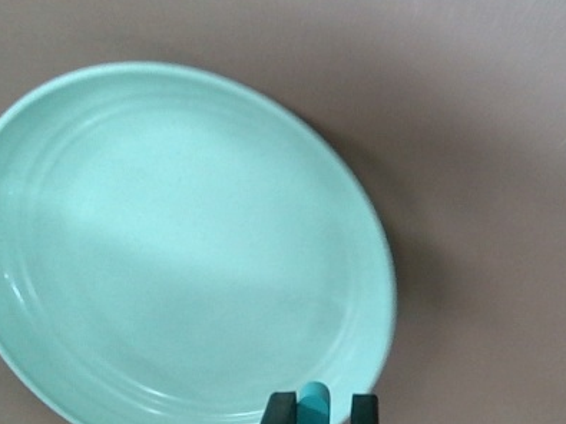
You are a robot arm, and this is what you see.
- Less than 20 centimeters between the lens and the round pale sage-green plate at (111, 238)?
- No.
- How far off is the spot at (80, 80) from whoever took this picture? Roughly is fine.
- 23 centimeters.
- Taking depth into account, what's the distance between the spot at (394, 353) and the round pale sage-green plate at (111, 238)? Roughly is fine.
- 15 centimeters.
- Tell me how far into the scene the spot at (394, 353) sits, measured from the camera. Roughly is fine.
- 27 centimeters.
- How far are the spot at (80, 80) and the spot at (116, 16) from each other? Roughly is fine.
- 4 centimeters.
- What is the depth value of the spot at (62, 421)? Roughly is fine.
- 34 centimeters.
